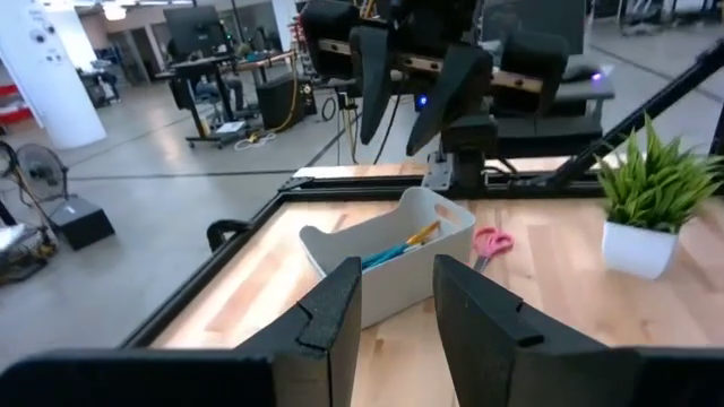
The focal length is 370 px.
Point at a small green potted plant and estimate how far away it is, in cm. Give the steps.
Location: (662, 181)
Endpoints: (603, 255), (679, 139)
Size in pixels = sqrt((679 - 603)**2 + (255 - 139)**2) = 139 px
Actual size ~ 14.8 cm
Depth = focal length * actual size / size in pixels = 370 * 14.8 / 139 = 39.4 cm
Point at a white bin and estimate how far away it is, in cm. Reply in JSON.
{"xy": [398, 280], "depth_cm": 39.7}
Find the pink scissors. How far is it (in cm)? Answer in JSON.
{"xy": [491, 239], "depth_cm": 52.9}
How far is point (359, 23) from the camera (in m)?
0.270
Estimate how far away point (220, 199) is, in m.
3.353
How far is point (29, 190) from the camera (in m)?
3.411
